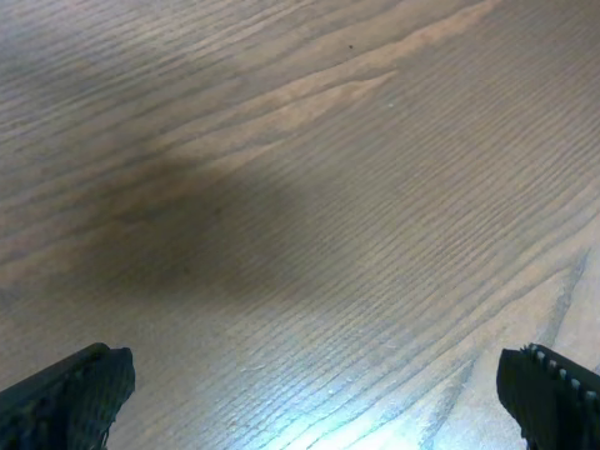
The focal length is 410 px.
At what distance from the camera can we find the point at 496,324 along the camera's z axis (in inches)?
9.85

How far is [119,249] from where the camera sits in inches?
9.12

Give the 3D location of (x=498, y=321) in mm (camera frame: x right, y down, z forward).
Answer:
(126, 62, 251)

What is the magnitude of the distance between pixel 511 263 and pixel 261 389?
0.179m

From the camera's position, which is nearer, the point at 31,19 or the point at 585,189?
the point at 31,19

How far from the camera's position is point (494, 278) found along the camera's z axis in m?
0.258

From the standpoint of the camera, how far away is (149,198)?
0.242 metres

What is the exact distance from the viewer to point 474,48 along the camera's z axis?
0.306m

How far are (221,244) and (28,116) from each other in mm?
137

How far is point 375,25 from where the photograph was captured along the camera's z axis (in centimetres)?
29.8

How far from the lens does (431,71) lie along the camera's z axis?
29.4cm

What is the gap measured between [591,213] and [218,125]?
0.269 meters

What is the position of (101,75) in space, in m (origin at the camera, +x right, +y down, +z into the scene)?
(-0.123, -0.093, 0.258)

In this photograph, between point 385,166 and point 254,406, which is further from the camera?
point 385,166

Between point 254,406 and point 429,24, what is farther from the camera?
point 429,24

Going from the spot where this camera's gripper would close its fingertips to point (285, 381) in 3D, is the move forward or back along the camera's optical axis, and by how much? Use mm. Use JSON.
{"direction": "forward", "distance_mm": 130}

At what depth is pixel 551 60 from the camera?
31.4 centimetres

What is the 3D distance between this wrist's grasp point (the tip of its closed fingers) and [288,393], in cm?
14.2

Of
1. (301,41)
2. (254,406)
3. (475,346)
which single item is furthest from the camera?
(301,41)

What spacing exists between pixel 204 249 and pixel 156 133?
0.259 ft

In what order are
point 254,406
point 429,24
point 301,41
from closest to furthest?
point 254,406, point 301,41, point 429,24

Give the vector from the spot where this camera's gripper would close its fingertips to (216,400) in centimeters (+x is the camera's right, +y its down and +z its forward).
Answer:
(-4.8, 6.0, 12.3)

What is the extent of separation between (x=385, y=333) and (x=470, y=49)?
0.225m

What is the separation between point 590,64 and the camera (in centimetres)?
31.9

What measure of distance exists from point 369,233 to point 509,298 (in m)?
0.101

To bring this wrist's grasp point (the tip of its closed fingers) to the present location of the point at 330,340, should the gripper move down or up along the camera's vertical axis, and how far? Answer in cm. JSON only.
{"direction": "down", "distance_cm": 3.3}

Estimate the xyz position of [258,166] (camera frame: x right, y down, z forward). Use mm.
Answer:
(-26, -36, 256)
